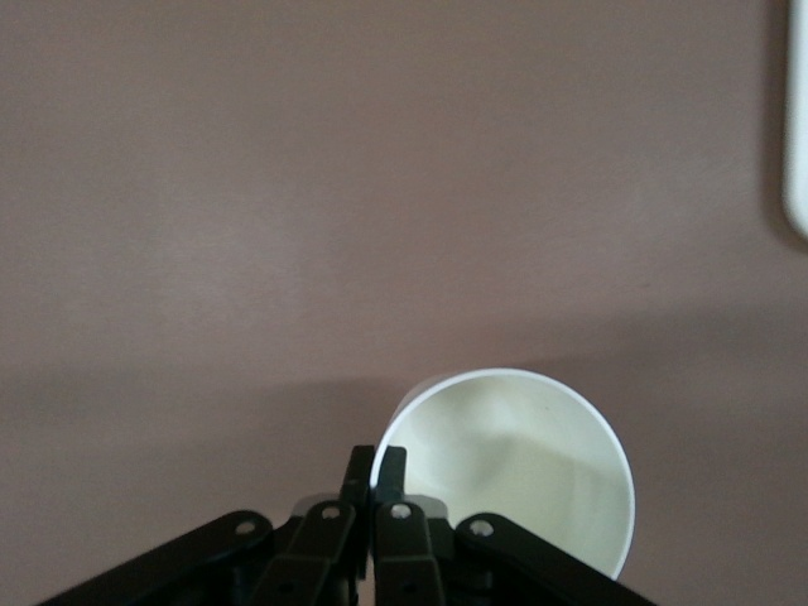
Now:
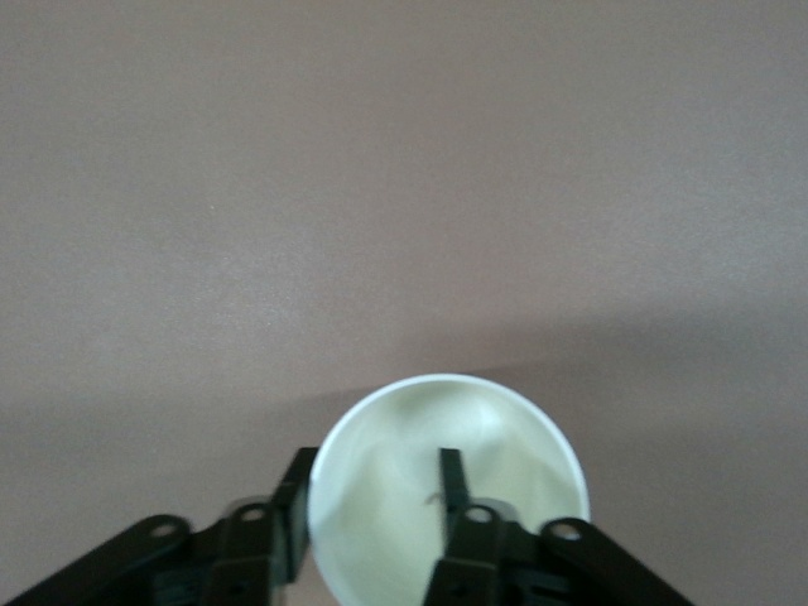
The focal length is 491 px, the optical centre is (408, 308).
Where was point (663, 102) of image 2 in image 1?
[507, 144]
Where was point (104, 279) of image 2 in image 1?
[74, 255]
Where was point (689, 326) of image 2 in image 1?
[514, 316]
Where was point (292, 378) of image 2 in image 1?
[216, 338]
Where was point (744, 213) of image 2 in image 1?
[561, 234]
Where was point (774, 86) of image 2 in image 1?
[590, 138]
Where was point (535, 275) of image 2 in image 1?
[402, 271]
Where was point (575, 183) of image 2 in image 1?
[436, 203]
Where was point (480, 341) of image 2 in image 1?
[357, 318]
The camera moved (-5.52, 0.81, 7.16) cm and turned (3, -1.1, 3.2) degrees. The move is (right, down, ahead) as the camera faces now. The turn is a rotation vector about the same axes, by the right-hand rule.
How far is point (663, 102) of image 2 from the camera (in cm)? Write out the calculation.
Same point in image 1: (507, 144)
Lens distortion: small
Without the rotation = (507, 144) rotated by (-3, 1.1, -3.2) degrees = (507, 166)
Shift in x = 507 - 663 = -156 px
Pixels from centre = 507 - 408 = 99 px
Depth = (focal length · move right - pixels from centre · move ahead) / shift = (491 · (-5.52) - 99 · 7.16) / (-156) = (-2710.32 - 708.84) / (-156) = -3419.16 / (-156) = 21.9 cm
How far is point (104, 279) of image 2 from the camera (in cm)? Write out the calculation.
Same point in image 1: (74, 255)
Lens distortion: small
Without the rotation = (74, 255) rotated by (-3, 1.1, -3.2) degrees = (87, 300)
Shift in y = 300 - 279 = 21 px
Pixels from centre = 300 - 308 = -8 px
Depth = (focal length · move down - pixels from centre · move ahead) / shift = (491 · 0.81 - (-8) · 7.16) / 21 = (397.71 - (-57.28)) / 21 = 454.99 / 21 = 21.7 cm
